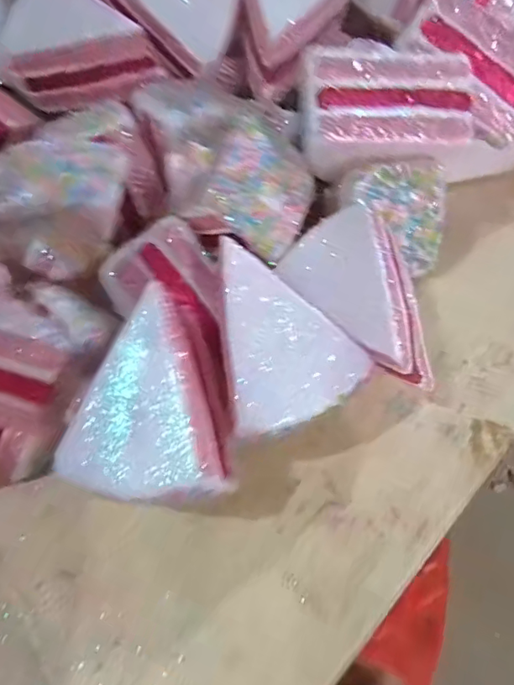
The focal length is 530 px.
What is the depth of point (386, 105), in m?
0.28
